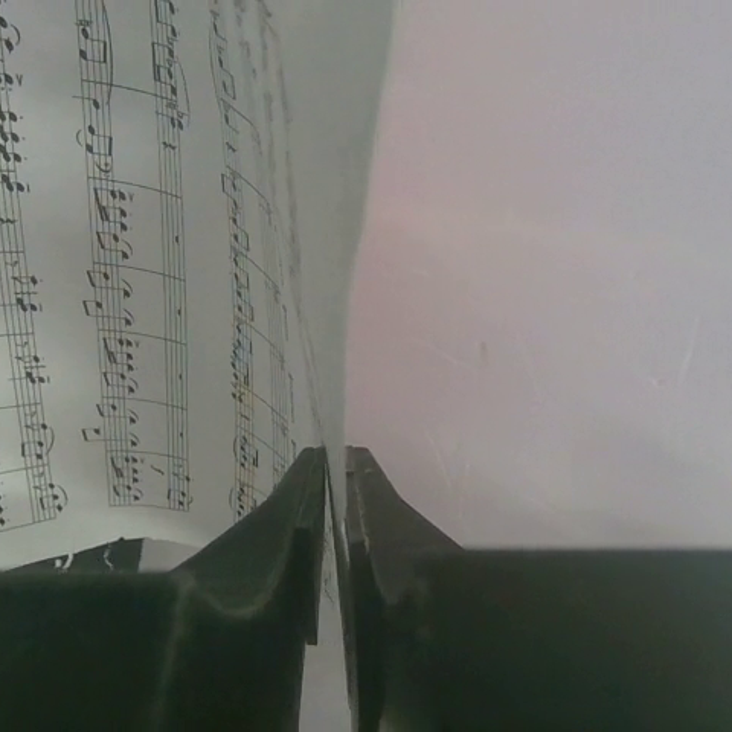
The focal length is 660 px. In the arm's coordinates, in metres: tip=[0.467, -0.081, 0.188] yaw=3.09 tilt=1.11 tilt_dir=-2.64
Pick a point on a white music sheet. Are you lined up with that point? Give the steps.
White music sheet: pixel (0, 374)
Going straight down, the gripper lands at: (29, 371)
Offset right in the image ≈ -0.006 m
Offset up in the image ≈ 0.001 m
Image right, in the arm's axes = (cos(yaw), sin(yaw)) = (cos(3.09), sin(3.09)) = (-0.999, 0.052)
Image up, in the arm's axes = (-sin(yaw), cos(yaw)) = (-0.052, -0.999)
Move = offset right × image right + offset up × image up = -0.006 × (-0.999, 0.052) + 0.001 × (-0.052, -0.999) = (0.006, -0.001) m
Goal = tip + move = (0.467, -0.081) + (0.006, -0.001) = (0.473, -0.082) m
Length of the move = √(0.006² + (-0.001)²) = 0.006 m
Lined up (within 0.02 m)? 0.006 < 0.02, so yes
